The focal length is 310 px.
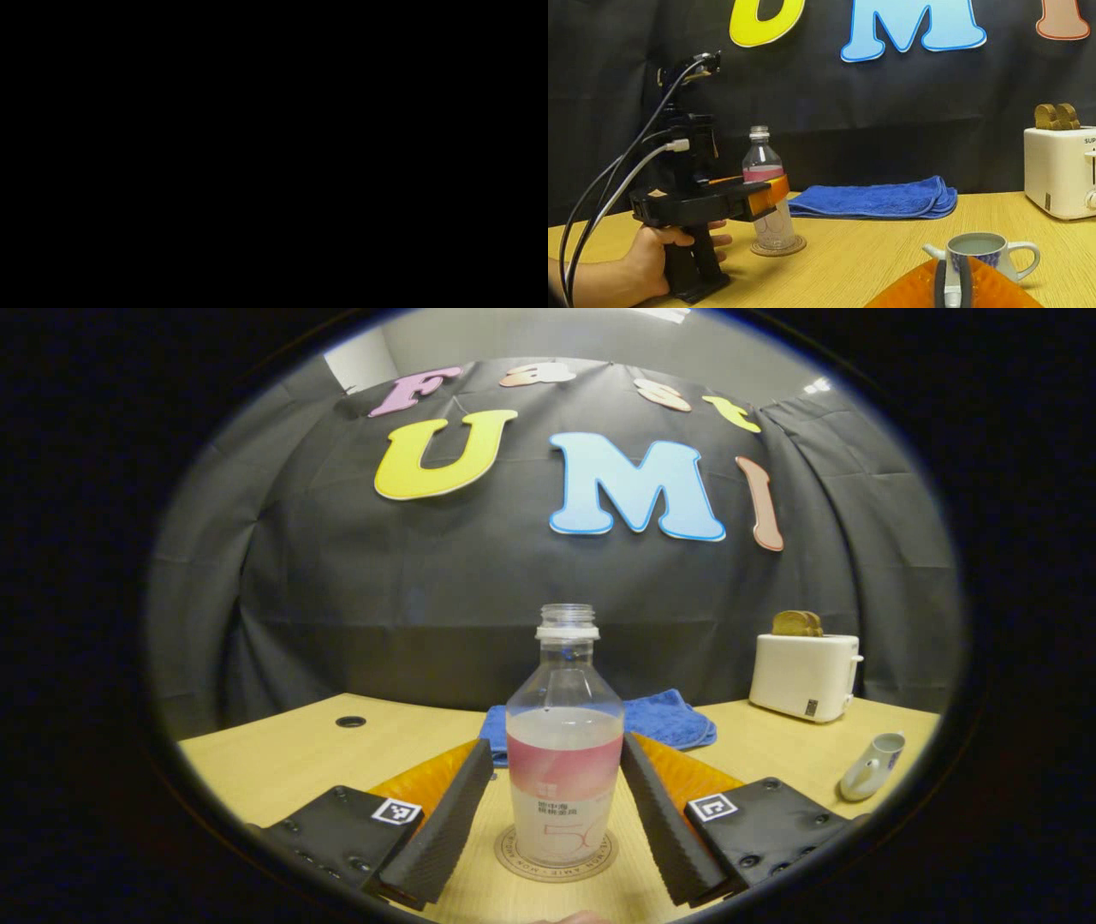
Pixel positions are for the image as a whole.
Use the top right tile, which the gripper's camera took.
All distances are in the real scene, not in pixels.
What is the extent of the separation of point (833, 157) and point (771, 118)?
0.698 ft

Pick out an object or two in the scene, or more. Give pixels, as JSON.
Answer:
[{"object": "teapot", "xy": [986, 252]}, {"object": "lid", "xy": [951, 297]}]

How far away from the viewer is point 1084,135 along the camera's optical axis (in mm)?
313

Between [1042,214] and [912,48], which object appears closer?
[1042,214]

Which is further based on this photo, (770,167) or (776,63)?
(776,63)

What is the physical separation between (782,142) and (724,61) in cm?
33.4

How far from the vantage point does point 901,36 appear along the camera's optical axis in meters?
0.64

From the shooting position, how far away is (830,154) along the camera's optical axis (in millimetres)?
757

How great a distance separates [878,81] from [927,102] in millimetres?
130

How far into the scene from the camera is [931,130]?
639mm

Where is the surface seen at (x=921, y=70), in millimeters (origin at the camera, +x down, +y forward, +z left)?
(-214, 633, -215)

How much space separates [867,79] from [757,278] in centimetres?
53.7

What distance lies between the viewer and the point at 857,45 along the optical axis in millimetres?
688

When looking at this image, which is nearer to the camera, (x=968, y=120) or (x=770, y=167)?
(x=770, y=167)

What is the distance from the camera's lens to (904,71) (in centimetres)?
64.9

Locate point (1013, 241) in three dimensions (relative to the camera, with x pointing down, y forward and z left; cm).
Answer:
(14.8, 34.8, -25.4)

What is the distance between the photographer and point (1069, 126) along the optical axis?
380mm

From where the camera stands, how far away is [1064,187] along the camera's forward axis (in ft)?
1.12
